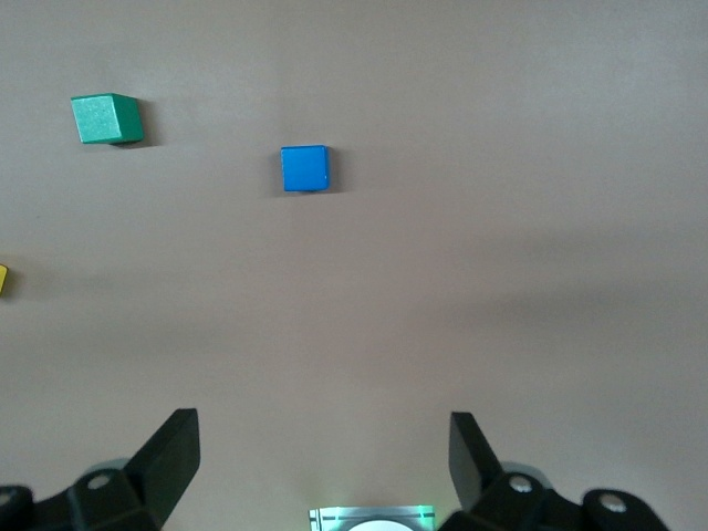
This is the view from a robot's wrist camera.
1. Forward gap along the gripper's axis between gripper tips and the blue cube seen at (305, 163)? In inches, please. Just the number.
13.5
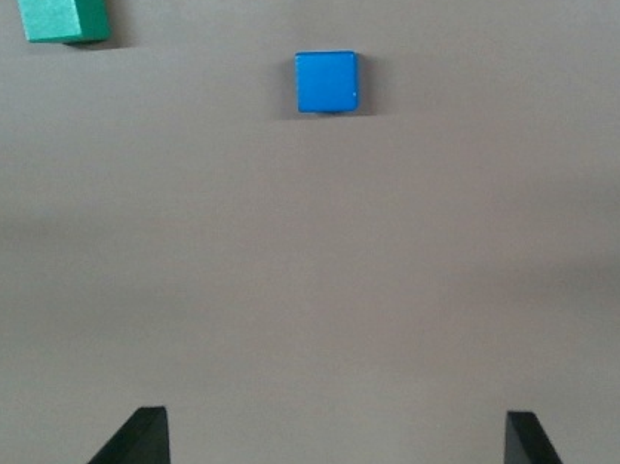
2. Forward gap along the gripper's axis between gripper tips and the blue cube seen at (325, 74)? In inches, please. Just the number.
13.5
